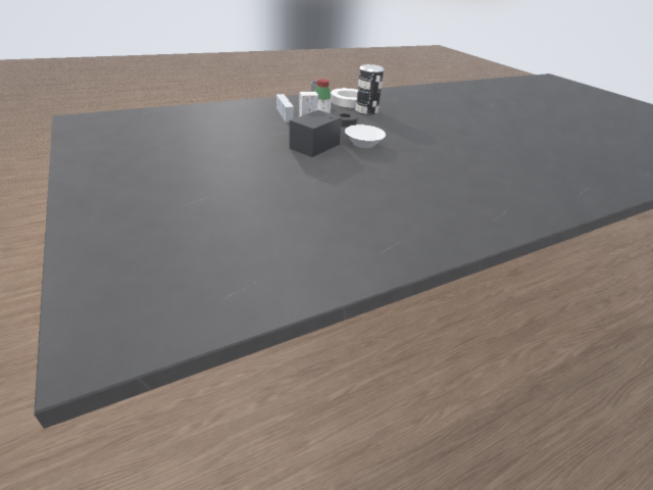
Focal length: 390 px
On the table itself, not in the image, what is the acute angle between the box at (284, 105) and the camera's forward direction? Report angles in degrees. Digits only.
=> 21
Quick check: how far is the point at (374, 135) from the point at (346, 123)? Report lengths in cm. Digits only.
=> 10.7
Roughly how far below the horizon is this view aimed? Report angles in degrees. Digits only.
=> 37
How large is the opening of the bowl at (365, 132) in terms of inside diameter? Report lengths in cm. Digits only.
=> 9.2
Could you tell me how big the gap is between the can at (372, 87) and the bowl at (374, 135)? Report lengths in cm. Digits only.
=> 16.4
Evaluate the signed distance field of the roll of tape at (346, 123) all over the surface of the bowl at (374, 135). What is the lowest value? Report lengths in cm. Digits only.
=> 6.6
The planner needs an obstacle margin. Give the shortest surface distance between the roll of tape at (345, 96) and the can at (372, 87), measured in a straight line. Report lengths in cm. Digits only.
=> 1.1
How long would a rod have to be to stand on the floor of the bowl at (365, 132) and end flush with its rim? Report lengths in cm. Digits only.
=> 2.6
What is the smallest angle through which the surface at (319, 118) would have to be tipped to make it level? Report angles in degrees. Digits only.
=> 1
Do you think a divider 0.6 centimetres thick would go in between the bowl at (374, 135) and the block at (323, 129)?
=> Yes
